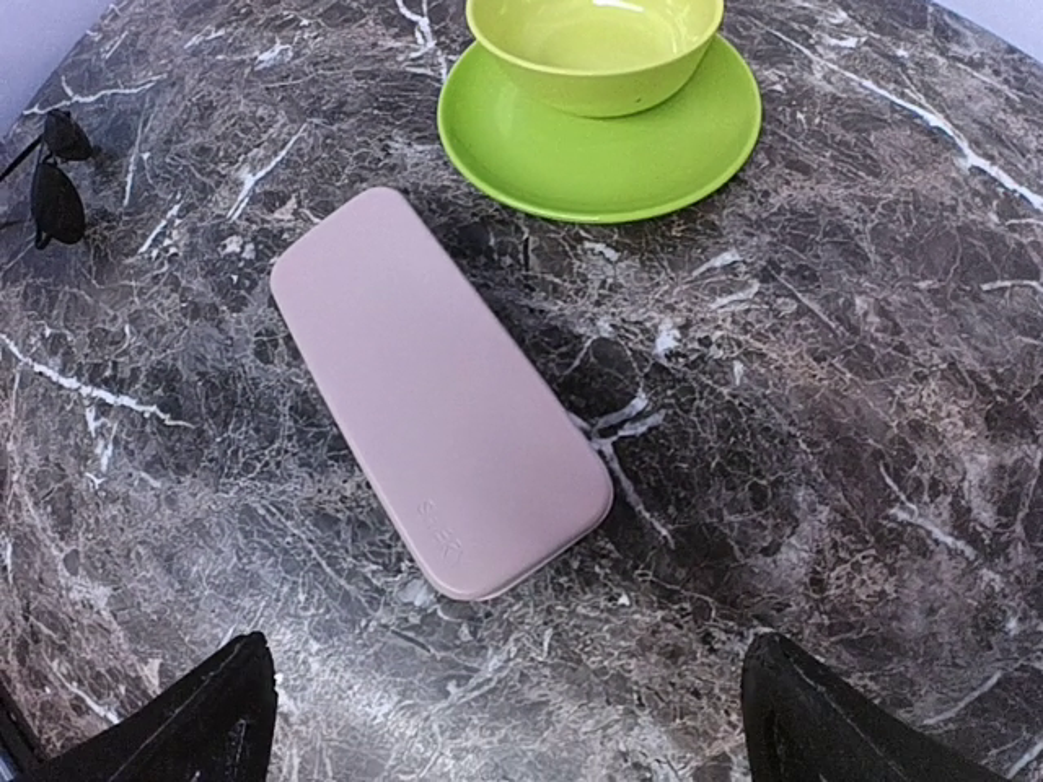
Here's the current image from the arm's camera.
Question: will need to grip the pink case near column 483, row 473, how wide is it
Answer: Around 6.8 centimeters.

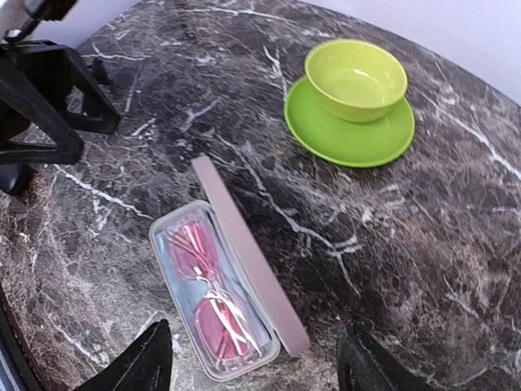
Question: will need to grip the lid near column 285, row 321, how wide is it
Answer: Around 1.5 centimeters.

